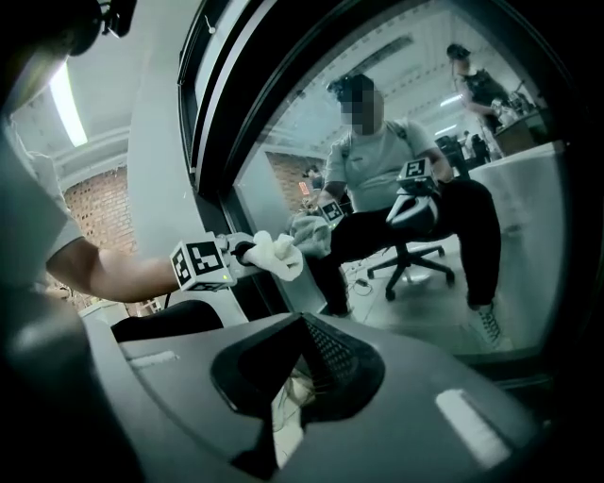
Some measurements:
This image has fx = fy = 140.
Please report the distance between the lens and the office chair at (414, 260). (Unit: centimeters) Format: JSON
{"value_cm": 74.6}
Is the spot at (223, 252) set back farther from the camera than the spot at (404, 309)? Format: JSON
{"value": false}
Need the camera-distance difference: the spot at (225, 199) minus the spot at (213, 121). (Unit: centimeters) Format: JSON
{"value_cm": 33.2}
How far is the spot at (267, 191) from me, looking through this camera (centimeters)? Format: JSON
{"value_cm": 71.1}
How far does the spot at (210, 265) lie from the point of view of this shot (centimeters)? Format: JSON
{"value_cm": 18.7}
Depth estimate for the spot at (421, 308), please. (Unit: centimeters) Format: JSON
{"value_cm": 54.2}
